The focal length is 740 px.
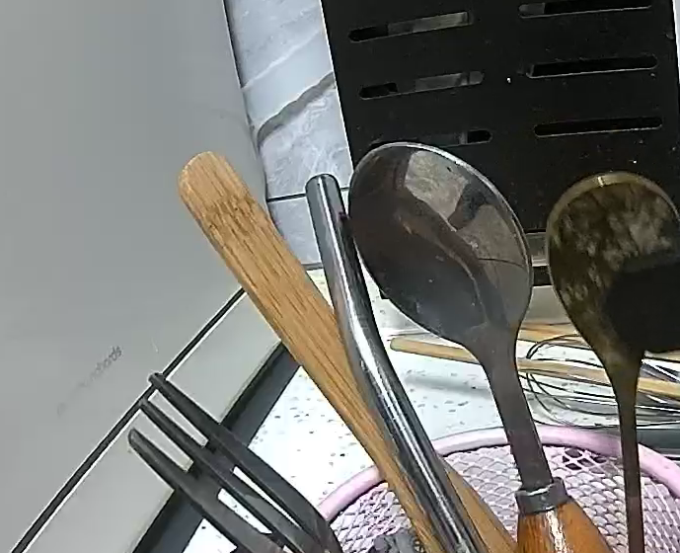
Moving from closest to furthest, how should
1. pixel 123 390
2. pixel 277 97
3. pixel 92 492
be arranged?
pixel 92 492, pixel 123 390, pixel 277 97

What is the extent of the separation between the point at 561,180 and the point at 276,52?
0.179m

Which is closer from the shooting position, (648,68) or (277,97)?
(648,68)

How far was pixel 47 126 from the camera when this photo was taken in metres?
0.255

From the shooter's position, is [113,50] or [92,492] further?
[113,50]

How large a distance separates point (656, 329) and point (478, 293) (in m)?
0.032

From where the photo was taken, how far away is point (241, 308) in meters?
0.387

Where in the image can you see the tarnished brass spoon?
(608,236)

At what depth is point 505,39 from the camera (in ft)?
1.048

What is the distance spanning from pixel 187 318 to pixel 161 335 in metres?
0.023

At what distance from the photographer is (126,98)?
11.94 inches

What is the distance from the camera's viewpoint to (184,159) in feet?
1.130

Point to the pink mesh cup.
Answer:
(677, 523)

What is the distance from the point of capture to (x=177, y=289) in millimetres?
332

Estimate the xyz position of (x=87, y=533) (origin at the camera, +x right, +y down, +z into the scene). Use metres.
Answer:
(-0.098, 0.091, 0.250)

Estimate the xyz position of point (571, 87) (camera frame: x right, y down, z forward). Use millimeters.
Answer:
(103, -89, 318)

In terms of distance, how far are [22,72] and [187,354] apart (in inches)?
5.90

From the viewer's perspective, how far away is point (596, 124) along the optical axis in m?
0.322

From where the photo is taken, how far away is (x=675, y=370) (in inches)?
13.04
